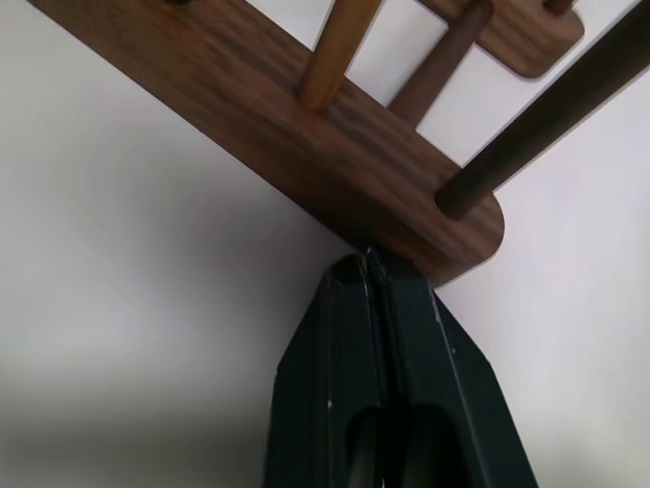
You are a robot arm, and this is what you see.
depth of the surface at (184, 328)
The depth is 8.9 cm.
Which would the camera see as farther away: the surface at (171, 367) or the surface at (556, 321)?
The surface at (556, 321) is deeper.
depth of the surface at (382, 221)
It's 9.4 cm away.
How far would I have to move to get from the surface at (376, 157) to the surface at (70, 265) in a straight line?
Roughly 6.4 cm in a straight line.
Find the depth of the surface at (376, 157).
Looks like 9.3 cm.
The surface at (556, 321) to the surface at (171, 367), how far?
Around 9.0 cm.
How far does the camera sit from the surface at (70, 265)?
It's about 8.7 cm away.
